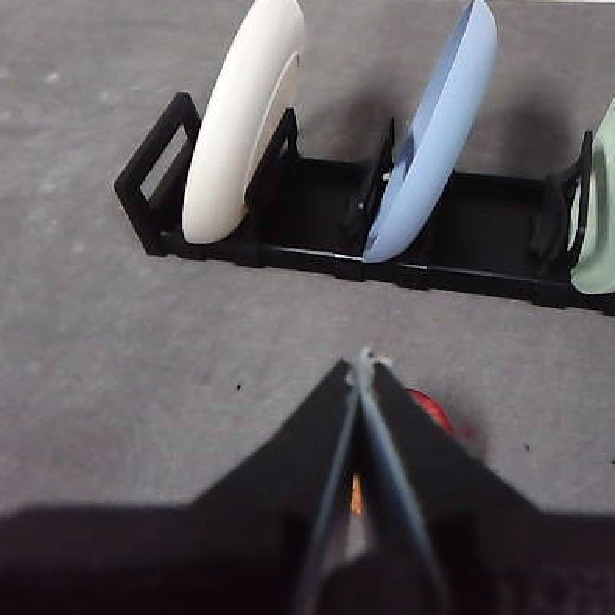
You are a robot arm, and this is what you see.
Q1. Would you say the blue plate @ (x=456, y=86) is left or right of the gripper?
A1. Right.

Q2. From the camera, how far is the blue plate @ (x=456, y=86)?
A2. 15.9 inches.

Q3. Relative to the claw's center line in the wrist camera, how far up or down is the blue plate @ (x=456, y=86)?
A3. 0.3 inches up.

